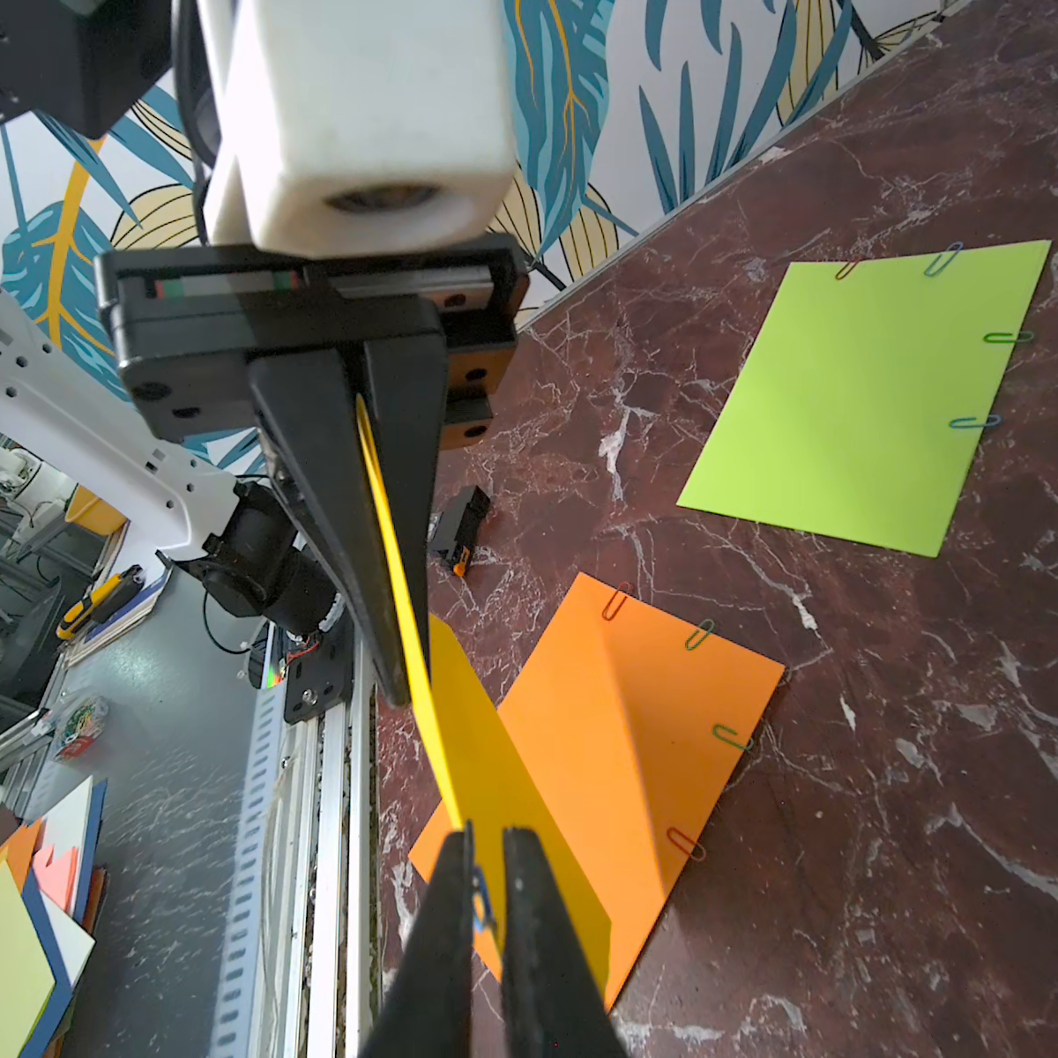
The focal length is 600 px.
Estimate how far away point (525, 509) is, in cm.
49.8
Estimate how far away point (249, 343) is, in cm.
12.8
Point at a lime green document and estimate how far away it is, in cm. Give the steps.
Pixel: (836, 450)
Edge pixels: (758, 335), (985, 417)
Size in pixels = √((985 - 758)² + (417 - 335)²) = 241 px
Physical size ≈ 15.4 cm
Distance from the camera = focal length × physical size / size in pixels = 600 × 15.4 / 241 = 38.3 cm
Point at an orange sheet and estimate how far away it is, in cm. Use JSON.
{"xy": [618, 703], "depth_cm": 35.8}
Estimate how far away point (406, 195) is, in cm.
8.2
